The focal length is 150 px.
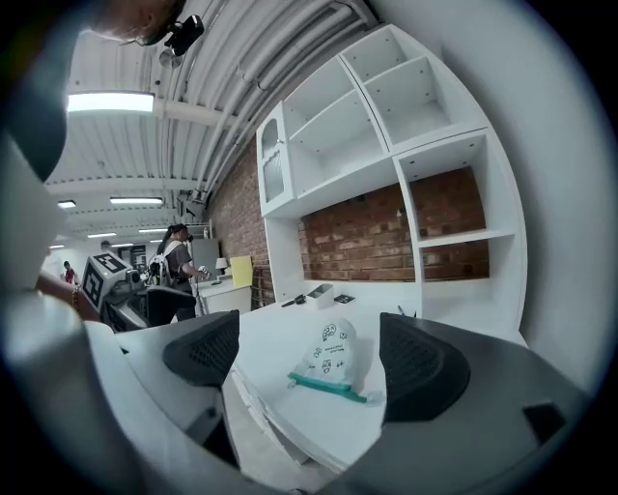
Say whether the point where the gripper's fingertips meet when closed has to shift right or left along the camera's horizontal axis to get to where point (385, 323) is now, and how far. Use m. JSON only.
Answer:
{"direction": "right", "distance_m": 0.051}

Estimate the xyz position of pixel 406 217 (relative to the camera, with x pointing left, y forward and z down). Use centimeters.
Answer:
(-44.9, 59.0, -13.3)

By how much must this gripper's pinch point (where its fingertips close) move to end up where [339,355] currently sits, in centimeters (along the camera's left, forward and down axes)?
(-7.4, 16.0, 18.2)

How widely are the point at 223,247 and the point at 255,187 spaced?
1.538m

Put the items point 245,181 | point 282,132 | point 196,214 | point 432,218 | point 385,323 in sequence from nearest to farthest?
point 385,323
point 432,218
point 282,132
point 245,181
point 196,214

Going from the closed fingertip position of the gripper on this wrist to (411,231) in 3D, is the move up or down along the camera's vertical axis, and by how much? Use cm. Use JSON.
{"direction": "up", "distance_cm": 9.1}

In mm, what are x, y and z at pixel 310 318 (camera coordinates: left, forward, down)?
(-8, 559, 296)

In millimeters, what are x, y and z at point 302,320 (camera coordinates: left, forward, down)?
(23, 549, 300)

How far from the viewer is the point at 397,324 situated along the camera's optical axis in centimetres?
6.4

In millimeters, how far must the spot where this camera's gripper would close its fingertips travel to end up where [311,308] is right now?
595

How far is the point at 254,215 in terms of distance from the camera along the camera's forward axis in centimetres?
154.7

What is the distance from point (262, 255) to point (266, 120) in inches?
47.12

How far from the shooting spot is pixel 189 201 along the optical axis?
115.27 inches

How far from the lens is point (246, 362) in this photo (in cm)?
31.9

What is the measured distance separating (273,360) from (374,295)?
51.0 cm

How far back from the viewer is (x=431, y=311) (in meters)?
0.375

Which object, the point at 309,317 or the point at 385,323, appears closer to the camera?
the point at 385,323

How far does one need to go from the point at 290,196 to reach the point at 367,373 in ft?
2.154

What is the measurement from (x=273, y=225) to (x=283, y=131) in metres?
0.519

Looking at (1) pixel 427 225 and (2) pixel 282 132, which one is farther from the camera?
(2) pixel 282 132

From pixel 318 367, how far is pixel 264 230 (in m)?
1.321

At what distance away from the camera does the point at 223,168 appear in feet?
6.630

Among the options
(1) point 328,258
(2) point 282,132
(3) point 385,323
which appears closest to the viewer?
(3) point 385,323

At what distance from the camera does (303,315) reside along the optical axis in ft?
1.945

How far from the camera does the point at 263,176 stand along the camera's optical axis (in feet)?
2.597

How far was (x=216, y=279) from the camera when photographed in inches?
90.87
